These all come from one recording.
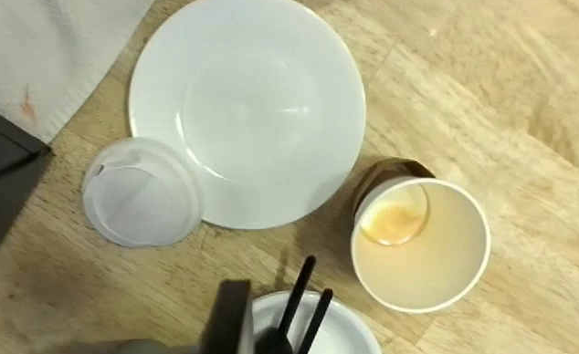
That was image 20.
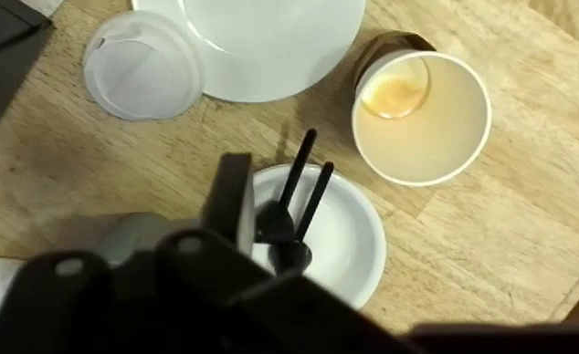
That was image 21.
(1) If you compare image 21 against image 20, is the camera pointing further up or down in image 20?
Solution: Up.
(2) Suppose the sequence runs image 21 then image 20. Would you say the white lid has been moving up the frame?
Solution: No.
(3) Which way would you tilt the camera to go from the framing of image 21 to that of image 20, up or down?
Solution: Up.
